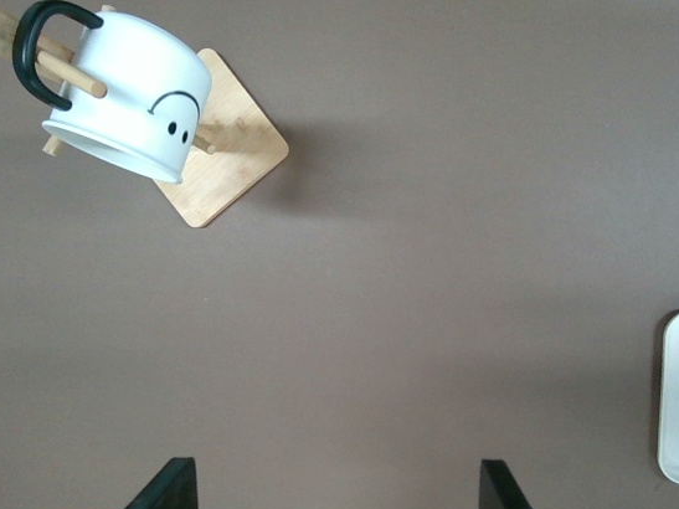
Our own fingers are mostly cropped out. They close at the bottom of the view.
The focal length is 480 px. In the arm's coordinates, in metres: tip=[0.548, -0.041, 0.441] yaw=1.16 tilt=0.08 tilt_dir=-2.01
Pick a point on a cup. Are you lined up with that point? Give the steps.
Cup: pixel (139, 129)
Going straight down, the gripper lands at: (389, 322)
Offset right in the picture: about -0.152 m
Offset up in the picture: about 0.165 m
Picture right, in the arm's axes = (cos(yaw), sin(yaw)) = (cos(1.16), sin(1.16)) = (0.399, 0.917)
Picture up, in the arm's axes = (-sin(yaw), cos(yaw)) = (-0.917, 0.399)
Move = offset right * picture right + offset up * picture up = -0.152 * (0.399, 0.917) + 0.165 * (-0.917, 0.399) = (-0.212, -0.074) m
Goal = tip + move = (0.548, -0.041) + (-0.212, -0.074) = (0.336, -0.115) m
Distance to move = sqrt((-0.212)^2 + (-0.074)^2) = 0.225 m
Lined up (within 0.02 m)? 0.225 >= 0.02, so no
